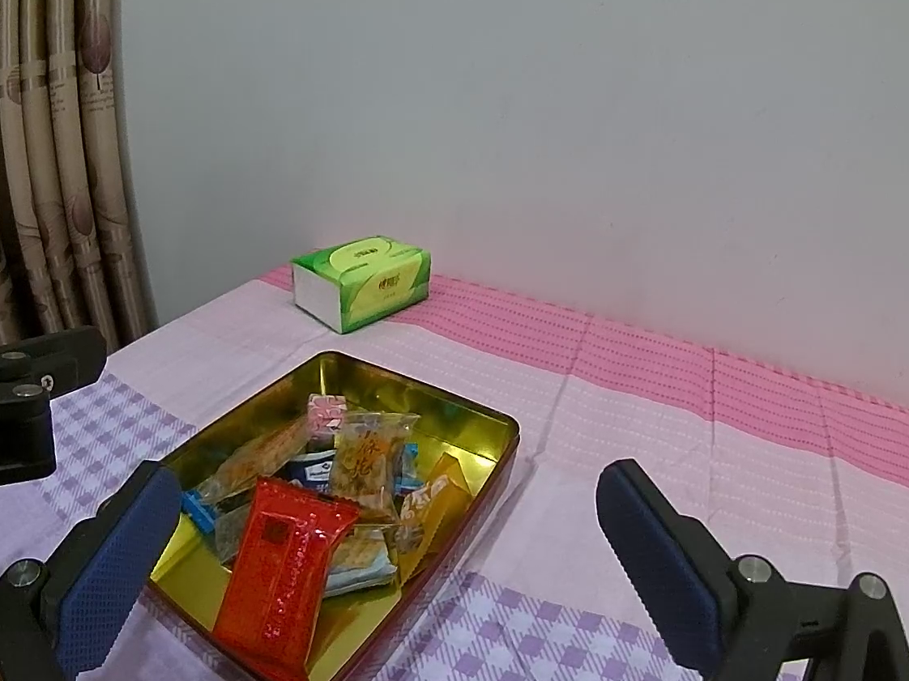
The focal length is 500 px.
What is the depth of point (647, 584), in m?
0.078
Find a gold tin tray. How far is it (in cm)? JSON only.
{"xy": [349, 627], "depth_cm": 24.3}
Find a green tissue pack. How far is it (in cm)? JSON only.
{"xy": [353, 283], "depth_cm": 51.2}
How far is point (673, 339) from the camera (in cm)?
52.3
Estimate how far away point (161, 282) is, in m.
1.049
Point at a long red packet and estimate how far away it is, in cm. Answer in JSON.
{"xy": [295, 528], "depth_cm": 24.7}
